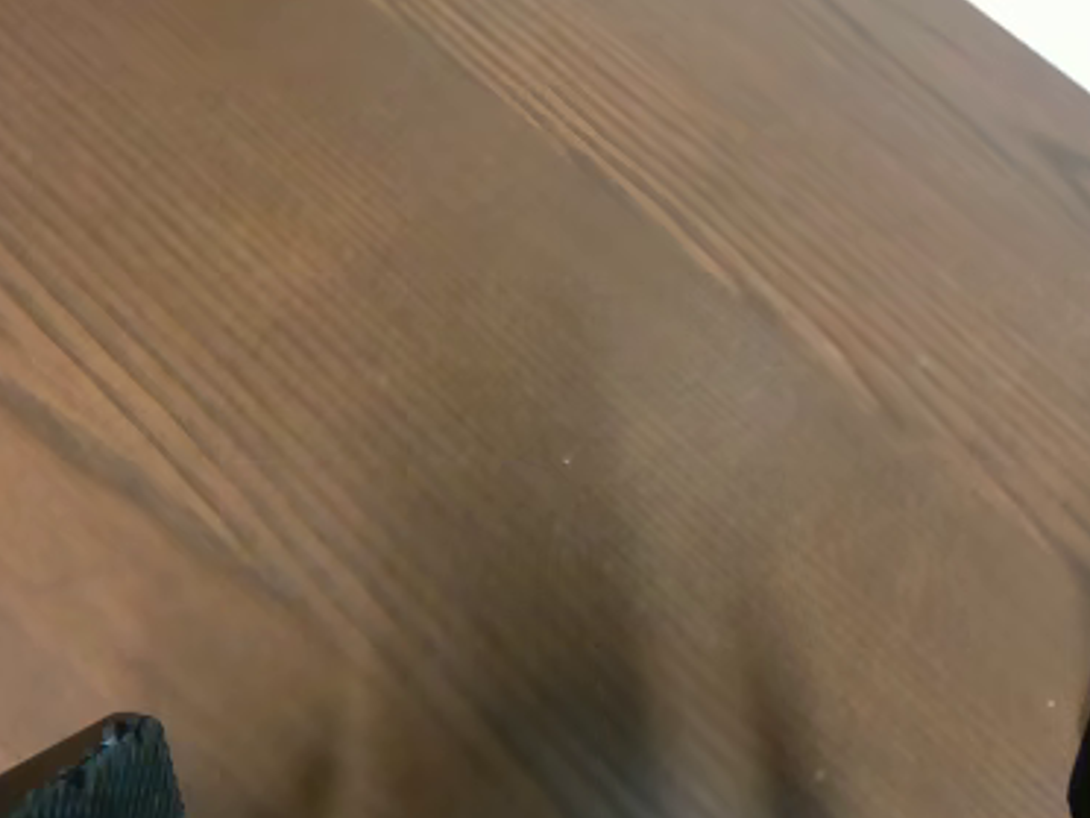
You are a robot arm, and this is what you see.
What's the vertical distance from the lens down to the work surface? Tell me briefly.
The camera is at 20.6 centimeters.

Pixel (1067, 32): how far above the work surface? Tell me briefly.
Its height is 1.7 centimeters.

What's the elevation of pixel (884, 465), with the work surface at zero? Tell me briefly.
Its height is 0.0 centimeters.

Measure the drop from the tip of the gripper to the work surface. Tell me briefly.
The tips are 11.5 centimeters up.

